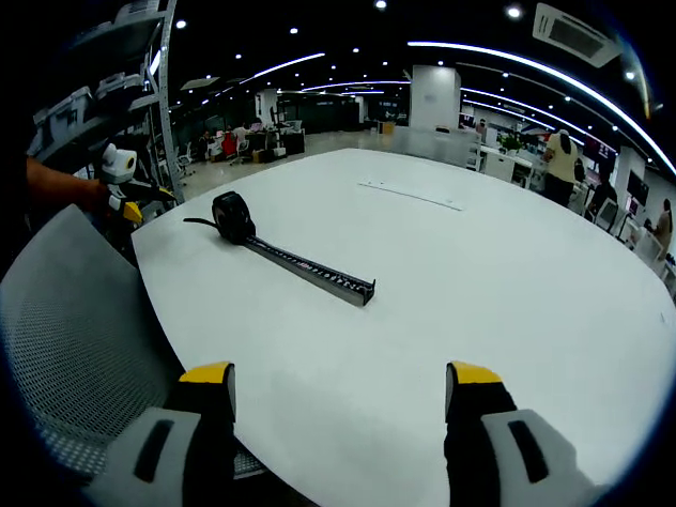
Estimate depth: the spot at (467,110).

About 478 centimetres

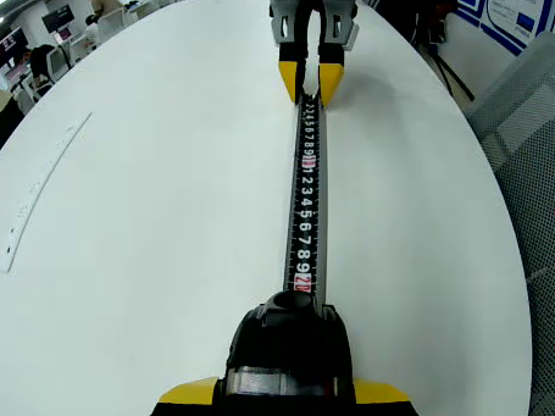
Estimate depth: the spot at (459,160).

About 22 centimetres

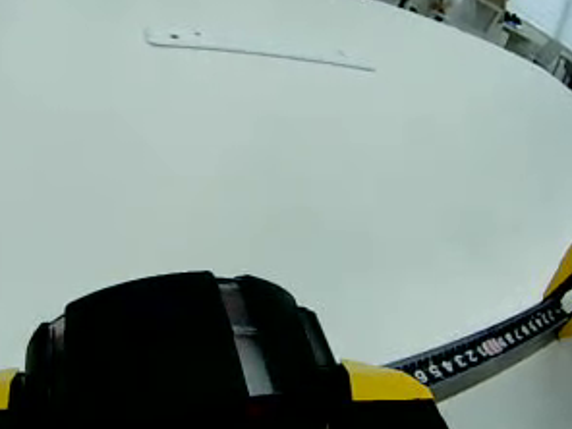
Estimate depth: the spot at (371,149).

About 35 centimetres

